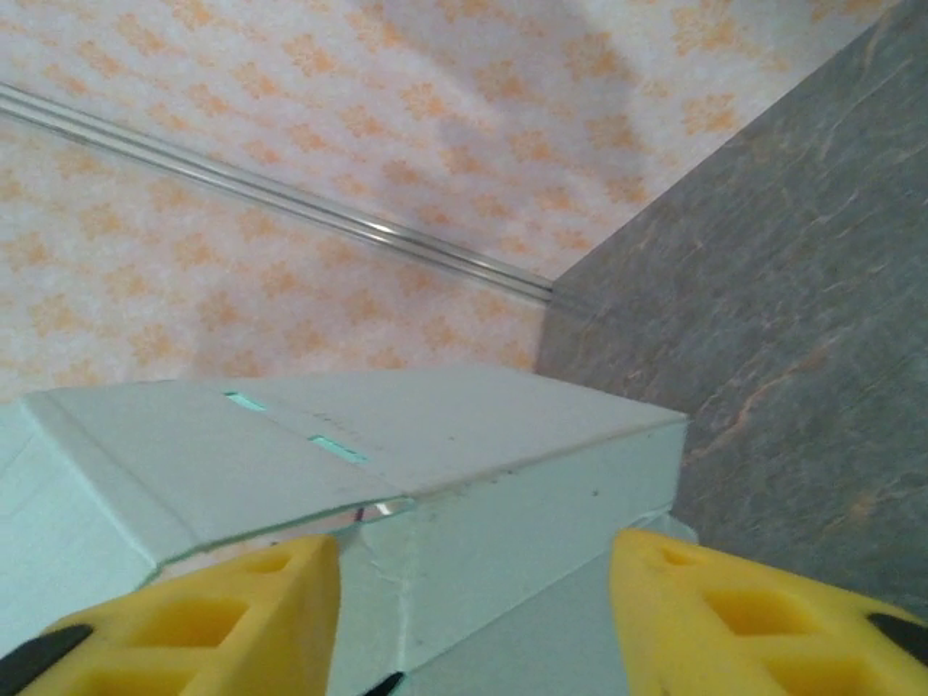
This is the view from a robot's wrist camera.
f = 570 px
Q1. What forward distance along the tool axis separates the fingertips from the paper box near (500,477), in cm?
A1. about 5.0 centimetres

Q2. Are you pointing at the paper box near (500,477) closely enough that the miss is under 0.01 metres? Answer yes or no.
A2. no

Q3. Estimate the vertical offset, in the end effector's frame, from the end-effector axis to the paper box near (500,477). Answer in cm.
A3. down: 2.4 centimetres

